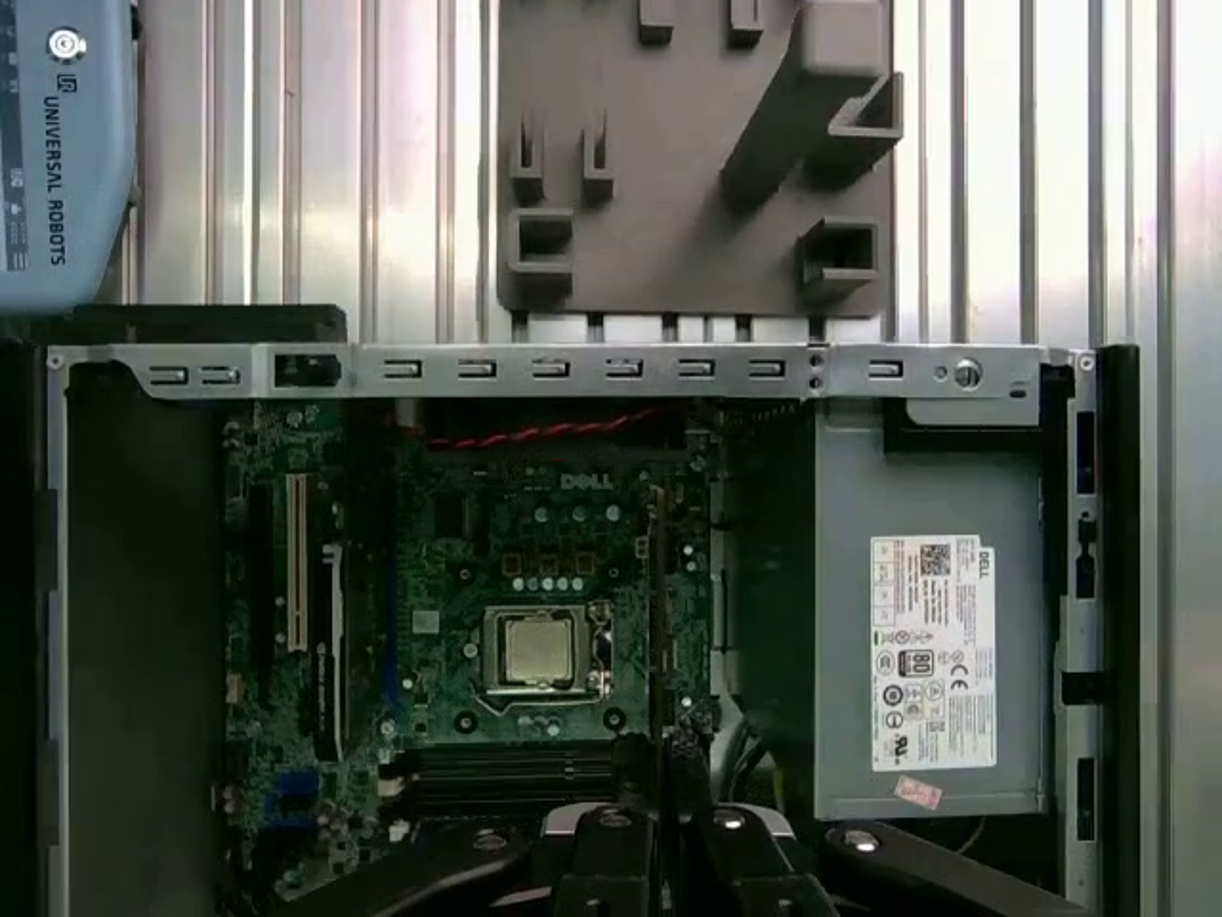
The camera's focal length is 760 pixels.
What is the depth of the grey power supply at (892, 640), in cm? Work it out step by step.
Actual span ≈ 12.2 cm
Endpoints: (886, 447), (899, 816)
Span in pixels = √((899 - 886)² + (816 - 447)²) = 369 px
Depth = focal length × actual span / span in pixels = 760 × 12.2 / 369 = 25.1 cm
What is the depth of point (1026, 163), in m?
0.411
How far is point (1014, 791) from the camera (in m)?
0.251
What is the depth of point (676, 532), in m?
0.386
